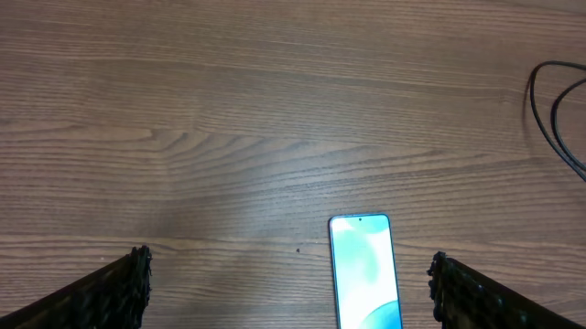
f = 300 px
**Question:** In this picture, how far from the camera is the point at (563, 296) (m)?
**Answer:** Roughly 0.387 metres.

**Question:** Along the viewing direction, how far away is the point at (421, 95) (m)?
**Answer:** Depth: 0.414 metres.

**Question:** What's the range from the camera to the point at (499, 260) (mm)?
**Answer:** 383 millimetres from the camera.

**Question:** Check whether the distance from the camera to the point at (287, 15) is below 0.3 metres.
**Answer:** no

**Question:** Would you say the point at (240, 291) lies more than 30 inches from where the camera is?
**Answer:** no

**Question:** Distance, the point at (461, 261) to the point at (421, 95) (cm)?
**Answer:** Estimated: 22.7 centimetres.

